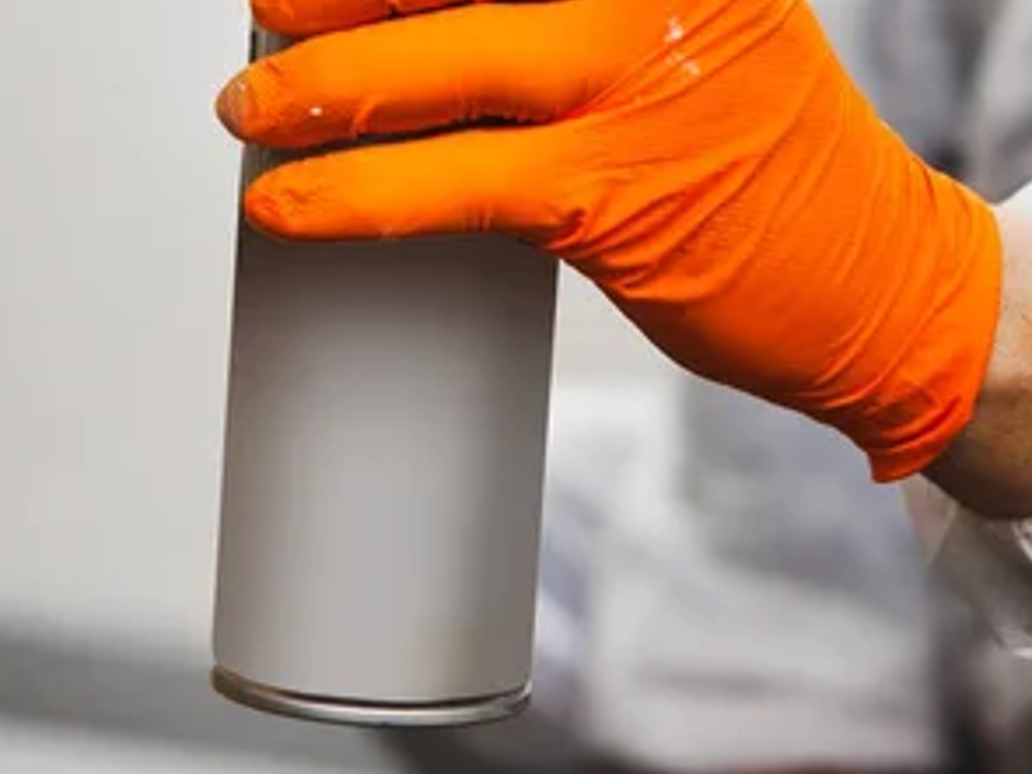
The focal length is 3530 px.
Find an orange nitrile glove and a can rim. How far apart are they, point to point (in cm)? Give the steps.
Orange nitrile glove: pixel (624, 103), depth ~ 71.2 cm
Can rim: pixel (369, 709), depth ~ 71.1 cm
Offset in the image plane ~ 13.2 cm
Depth offset = 71.2 - 71.1 = 0.1 cm
Total distance = sqrt(offset in the image plane**2 + depth offset**2) = sqrt(13.2**2 + 0.1**2) = 13.2 cm
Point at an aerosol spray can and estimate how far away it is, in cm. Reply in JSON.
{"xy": [383, 432], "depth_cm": 70.8}
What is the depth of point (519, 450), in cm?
72.5
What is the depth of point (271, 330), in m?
0.719
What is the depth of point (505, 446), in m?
0.721
